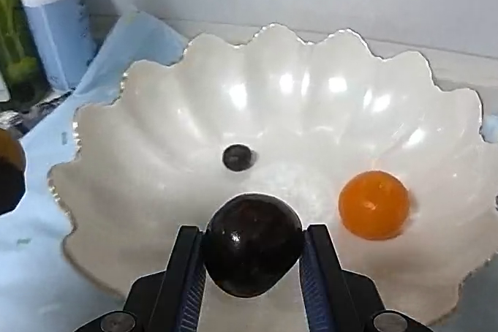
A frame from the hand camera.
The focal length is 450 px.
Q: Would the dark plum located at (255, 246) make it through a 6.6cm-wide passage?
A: Yes.
